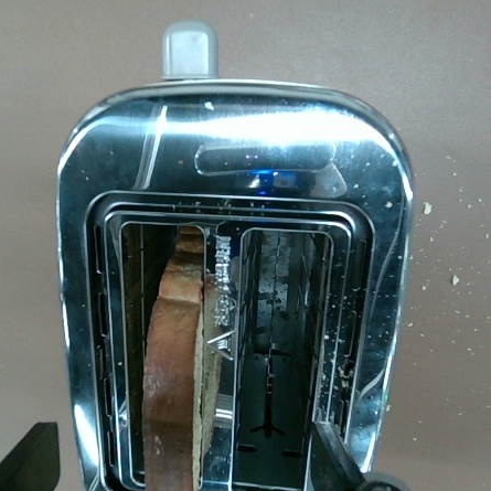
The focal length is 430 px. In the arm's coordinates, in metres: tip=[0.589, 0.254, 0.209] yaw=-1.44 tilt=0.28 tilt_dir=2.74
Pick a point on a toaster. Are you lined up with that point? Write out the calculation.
Toaster: at (289, 175)
Spot straight below the gripper: (186, 431)
Offset right in the picture ≈ 0.037 m
Offset up in the picture ≈ 0.092 m
Picture right, in the arm's axes = (cos(yaw), sin(yaw)) = (cos(-1.44), sin(-1.44)) = (0.130, -0.991)
Picture up, in the arm's axes = (-sin(yaw), cos(yaw)) = (0.991, 0.130)
Move = offset right × picture right + offset up × picture up = 0.037 × (0.130, -0.991) + 0.092 × (0.991, 0.130) = (0.096, -0.025) m
New position = tip + move = (0.589, 0.254) + (0.096, -0.025) = (0.685, 0.229) m
Distance to move = √(0.096² + (-0.025)²) = 0.099 m
Lined up (within 0.02 m)? 0.099 ≥ 0.02, so no
